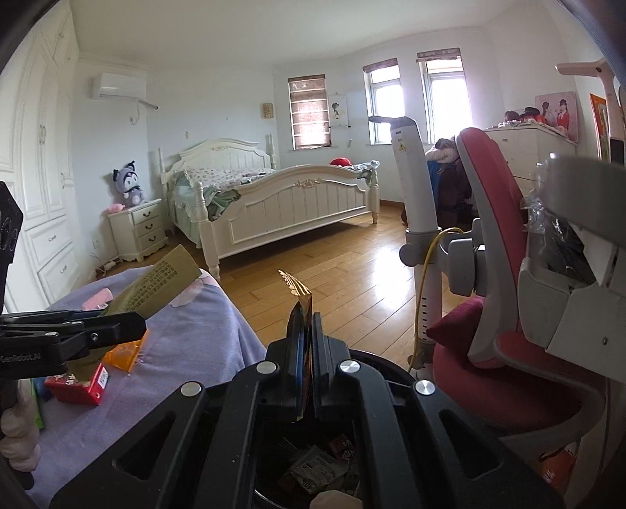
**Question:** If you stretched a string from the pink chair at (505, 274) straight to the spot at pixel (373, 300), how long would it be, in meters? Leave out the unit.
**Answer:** 1.06

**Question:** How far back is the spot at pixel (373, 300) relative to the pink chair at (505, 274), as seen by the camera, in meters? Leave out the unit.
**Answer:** 1.03

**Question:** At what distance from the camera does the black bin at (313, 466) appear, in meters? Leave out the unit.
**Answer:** 0.33

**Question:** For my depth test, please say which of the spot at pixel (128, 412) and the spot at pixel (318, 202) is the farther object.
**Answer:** spot at pixel (318, 202)

